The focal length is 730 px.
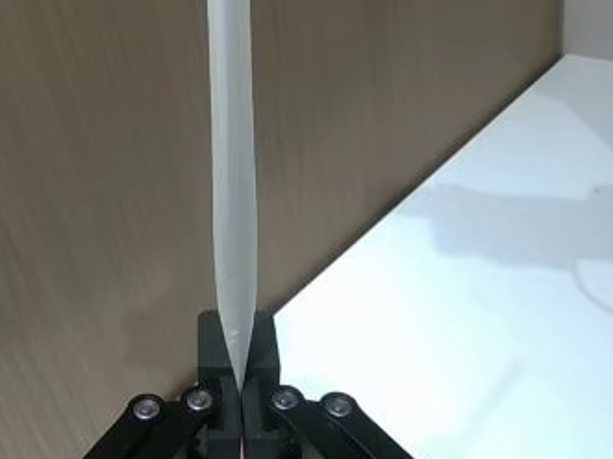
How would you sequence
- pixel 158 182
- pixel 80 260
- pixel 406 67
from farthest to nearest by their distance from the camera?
pixel 406 67
pixel 158 182
pixel 80 260

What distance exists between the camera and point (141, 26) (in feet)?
1.090

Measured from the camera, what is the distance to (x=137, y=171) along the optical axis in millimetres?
360

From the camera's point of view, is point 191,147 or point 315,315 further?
point 315,315

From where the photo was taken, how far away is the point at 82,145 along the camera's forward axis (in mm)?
328

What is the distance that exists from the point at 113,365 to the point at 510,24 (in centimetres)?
43.8

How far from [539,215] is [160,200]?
0.290 m

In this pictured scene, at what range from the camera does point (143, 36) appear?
33.5cm

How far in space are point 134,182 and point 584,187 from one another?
35.3 cm

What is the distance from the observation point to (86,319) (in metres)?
0.366

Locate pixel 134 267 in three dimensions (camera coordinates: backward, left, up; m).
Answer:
(-0.380, 0.091, -0.020)

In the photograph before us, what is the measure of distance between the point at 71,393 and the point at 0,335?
6.2 centimetres

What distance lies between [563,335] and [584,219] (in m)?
0.116

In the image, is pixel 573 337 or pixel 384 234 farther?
pixel 384 234

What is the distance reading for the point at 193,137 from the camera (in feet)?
1.258

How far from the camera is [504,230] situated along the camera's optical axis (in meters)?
0.532

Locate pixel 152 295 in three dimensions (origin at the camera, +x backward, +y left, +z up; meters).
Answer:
(-0.398, 0.085, -0.036)

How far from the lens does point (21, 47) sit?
11.29 inches

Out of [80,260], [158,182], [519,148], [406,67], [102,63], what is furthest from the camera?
[519,148]

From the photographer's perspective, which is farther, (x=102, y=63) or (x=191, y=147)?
(x=191, y=147)

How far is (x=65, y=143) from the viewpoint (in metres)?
0.321

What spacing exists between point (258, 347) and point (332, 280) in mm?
340

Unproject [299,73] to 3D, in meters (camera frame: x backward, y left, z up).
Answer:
(-0.434, 0.005, 0.094)
